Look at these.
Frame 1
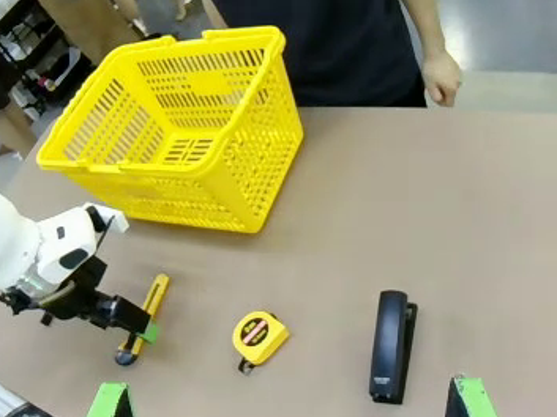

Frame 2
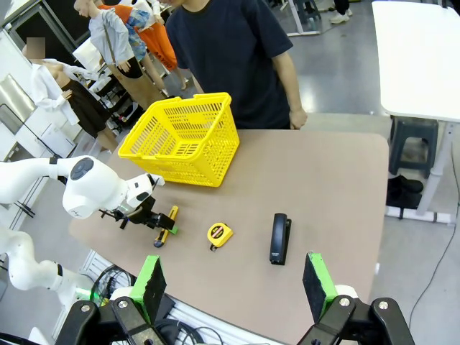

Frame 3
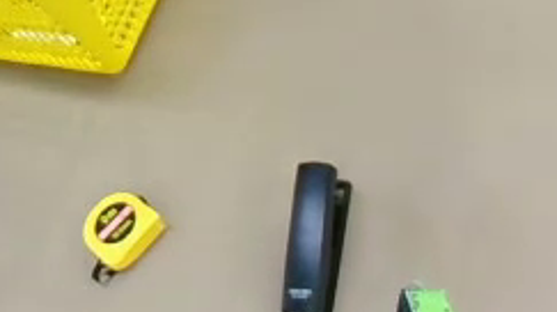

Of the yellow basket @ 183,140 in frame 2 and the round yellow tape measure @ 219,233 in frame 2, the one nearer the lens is the round yellow tape measure.
